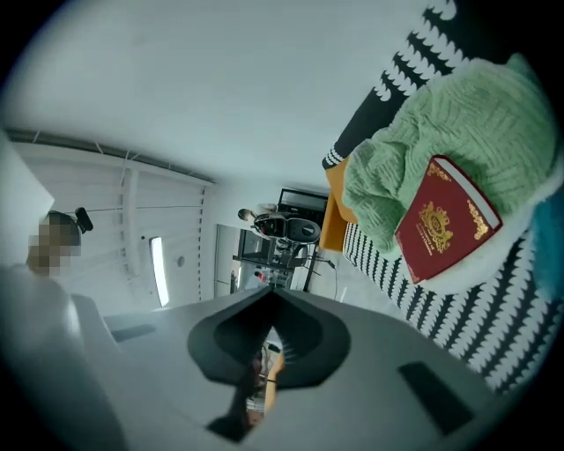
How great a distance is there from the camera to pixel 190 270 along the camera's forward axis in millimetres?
2943

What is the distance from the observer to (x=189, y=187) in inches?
94.32

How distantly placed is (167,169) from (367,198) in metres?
2.375

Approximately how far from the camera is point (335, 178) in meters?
0.737

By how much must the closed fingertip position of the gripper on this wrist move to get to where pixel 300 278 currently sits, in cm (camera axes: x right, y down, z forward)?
(61.1, 120.1, 295.6)

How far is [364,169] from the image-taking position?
1.144 ft

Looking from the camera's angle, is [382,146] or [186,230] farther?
[186,230]

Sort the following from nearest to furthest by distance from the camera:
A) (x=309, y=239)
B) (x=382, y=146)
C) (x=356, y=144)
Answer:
(x=382, y=146), (x=356, y=144), (x=309, y=239)

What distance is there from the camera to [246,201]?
2920mm

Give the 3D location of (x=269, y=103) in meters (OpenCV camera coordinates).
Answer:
(-0.026, -0.496, 0.425)

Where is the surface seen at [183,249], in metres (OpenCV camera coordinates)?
(-2.024, 0.507, 2.590)

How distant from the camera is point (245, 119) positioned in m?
0.558

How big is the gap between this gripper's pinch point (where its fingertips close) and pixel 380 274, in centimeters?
62.6

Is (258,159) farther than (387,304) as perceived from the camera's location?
Yes

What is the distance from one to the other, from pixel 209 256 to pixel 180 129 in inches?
127.81

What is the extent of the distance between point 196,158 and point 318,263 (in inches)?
111.44

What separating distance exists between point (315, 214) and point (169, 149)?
235.2cm

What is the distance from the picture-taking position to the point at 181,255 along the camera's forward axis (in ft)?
8.234

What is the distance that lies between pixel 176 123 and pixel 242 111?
453 mm

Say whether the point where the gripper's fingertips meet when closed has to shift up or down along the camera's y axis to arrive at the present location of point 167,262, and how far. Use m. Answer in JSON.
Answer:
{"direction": "down", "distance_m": 0.647}

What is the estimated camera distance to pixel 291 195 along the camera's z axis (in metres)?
2.596

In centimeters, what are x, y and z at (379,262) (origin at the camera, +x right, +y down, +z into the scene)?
(46.7, 16.4, 50.4)

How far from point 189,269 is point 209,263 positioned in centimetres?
59.7

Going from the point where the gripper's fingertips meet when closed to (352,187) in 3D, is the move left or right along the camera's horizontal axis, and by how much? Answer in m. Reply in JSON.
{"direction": "right", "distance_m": 0.273}

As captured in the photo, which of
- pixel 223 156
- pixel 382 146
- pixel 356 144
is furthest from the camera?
pixel 223 156

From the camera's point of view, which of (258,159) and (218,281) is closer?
(258,159)

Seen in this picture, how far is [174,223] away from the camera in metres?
2.180
